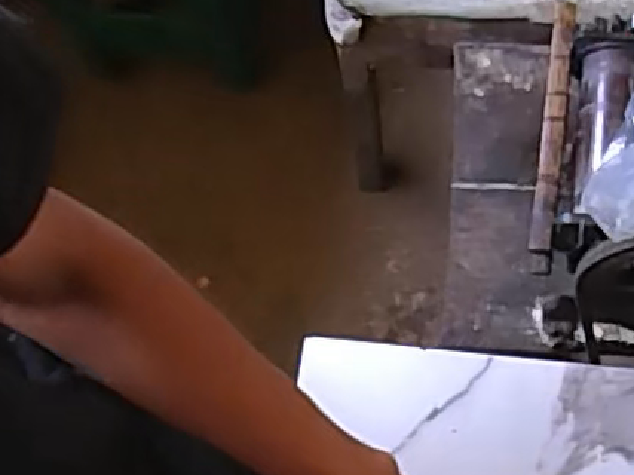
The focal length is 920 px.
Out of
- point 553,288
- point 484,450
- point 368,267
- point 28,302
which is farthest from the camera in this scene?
point 368,267

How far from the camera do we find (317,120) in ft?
5.330

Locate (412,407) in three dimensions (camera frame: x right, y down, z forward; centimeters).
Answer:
(6.9, 12.1, 65.5)

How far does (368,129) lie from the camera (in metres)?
1.624

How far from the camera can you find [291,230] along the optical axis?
5.202 feet

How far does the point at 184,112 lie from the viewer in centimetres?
161.8

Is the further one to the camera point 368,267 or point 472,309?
point 368,267

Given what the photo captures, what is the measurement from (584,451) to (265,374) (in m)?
0.267

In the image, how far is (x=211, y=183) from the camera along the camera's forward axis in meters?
1.599

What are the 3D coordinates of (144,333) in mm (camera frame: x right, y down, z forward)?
(-82, 47, 468)

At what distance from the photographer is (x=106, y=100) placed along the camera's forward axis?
159.4cm

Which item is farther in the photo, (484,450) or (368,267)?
(368,267)

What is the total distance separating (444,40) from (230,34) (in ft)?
1.888

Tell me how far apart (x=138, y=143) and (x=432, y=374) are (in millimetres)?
1034

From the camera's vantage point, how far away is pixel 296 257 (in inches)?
62.20

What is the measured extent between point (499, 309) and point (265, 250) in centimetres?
73.0

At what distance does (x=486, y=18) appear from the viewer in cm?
108.2

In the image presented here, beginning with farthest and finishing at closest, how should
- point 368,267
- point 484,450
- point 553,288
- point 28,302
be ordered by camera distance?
point 368,267
point 553,288
point 484,450
point 28,302

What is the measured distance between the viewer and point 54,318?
18.25 inches

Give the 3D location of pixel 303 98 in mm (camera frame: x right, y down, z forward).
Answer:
(-18, -244, 1630)

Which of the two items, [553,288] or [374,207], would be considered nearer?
[553,288]

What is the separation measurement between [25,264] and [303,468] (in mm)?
175

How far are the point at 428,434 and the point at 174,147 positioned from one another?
1043mm
